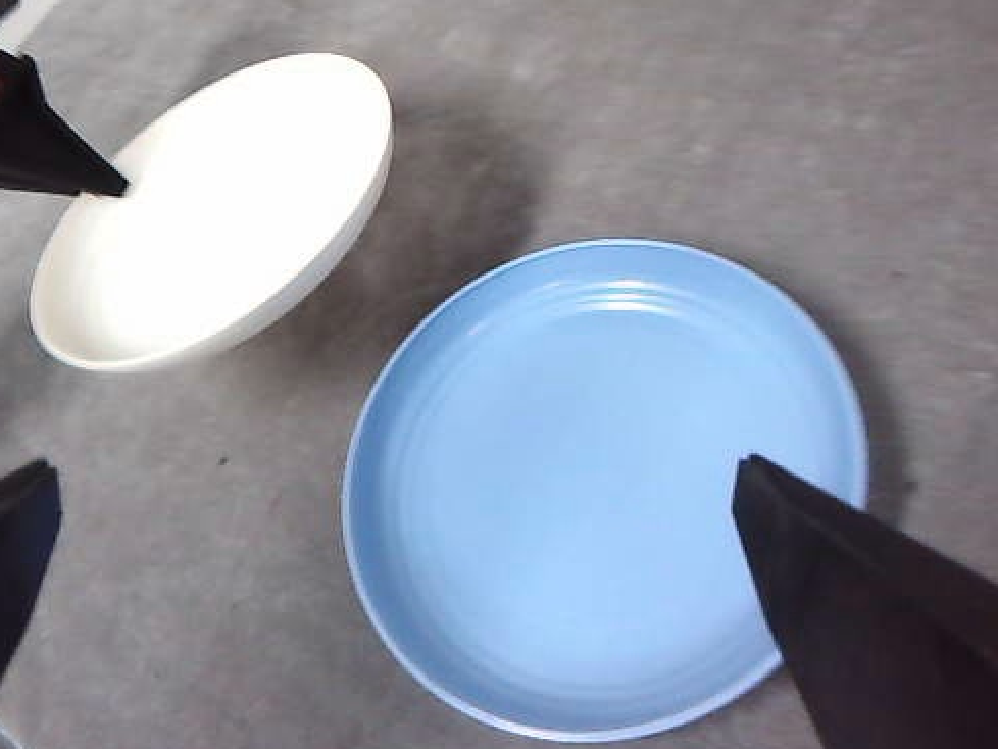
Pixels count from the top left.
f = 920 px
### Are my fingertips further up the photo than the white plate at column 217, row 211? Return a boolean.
false

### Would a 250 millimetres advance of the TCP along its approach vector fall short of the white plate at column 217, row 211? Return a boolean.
true

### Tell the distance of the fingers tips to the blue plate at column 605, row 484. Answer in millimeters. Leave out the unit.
254

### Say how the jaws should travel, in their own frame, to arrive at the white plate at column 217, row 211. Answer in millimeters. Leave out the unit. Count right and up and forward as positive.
-93, -74, 352

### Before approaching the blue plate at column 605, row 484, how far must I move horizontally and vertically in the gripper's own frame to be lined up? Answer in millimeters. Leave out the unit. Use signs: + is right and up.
81, -137

